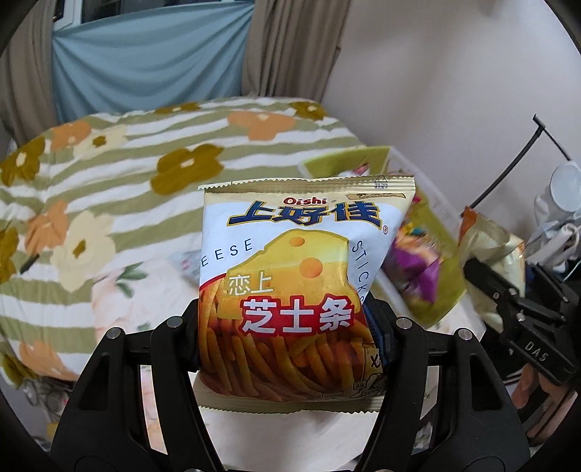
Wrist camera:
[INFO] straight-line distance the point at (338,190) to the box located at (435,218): 15.4 inches
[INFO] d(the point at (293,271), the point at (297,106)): 49.3 inches
